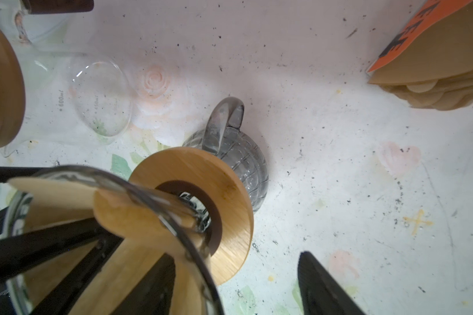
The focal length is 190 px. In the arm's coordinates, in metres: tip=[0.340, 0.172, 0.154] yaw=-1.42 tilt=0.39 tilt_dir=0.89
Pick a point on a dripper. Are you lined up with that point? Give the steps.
Dripper: pixel (223, 185)
Going straight down, the gripper lands at: (248, 225)
Offset right in the image ~ -0.017 m
Offset up in the image ~ 0.024 m
Image right, in the arm's axes = (cos(yaw), sin(yaw)) = (cos(-1.42), sin(-1.42)) = (0.150, -0.989)
Image up, in the arm's axes = (-sin(yaw), cos(yaw)) = (0.989, 0.150)
Move = offset right * image right + offset up * image up = -0.017 * (0.150, -0.989) + 0.024 * (0.989, 0.150) = (0.021, 0.020) m
Target = tip + move = (0.340, 0.172) + (0.021, 0.020) = (0.361, 0.192) m
Distance to move = sqrt(0.021**2 + 0.020**2) = 0.029 m
Lined up (within 0.02 m)? 0.029 >= 0.02, so no
